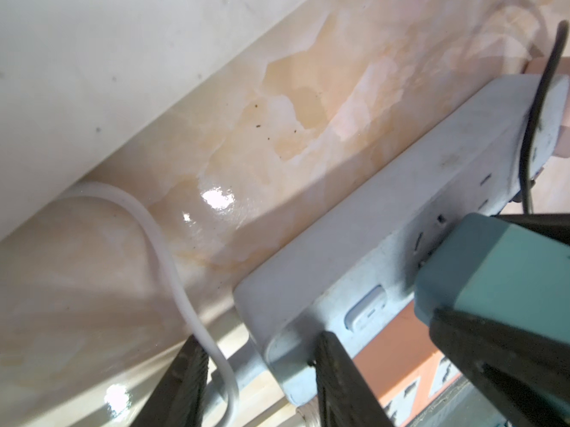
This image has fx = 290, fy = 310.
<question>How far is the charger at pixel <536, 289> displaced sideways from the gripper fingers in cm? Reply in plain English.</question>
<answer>8.2 cm to the right.</answer>
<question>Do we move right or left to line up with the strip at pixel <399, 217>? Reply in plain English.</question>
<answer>Right!</answer>
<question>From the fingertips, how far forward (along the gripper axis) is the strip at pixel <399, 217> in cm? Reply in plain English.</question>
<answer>The strip at pixel <399, 217>: 1.9 cm.</answer>
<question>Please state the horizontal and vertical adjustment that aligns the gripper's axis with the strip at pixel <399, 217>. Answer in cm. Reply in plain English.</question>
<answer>The gripper should go 4.7 cm to the right and 3.7 cm up.</answer>
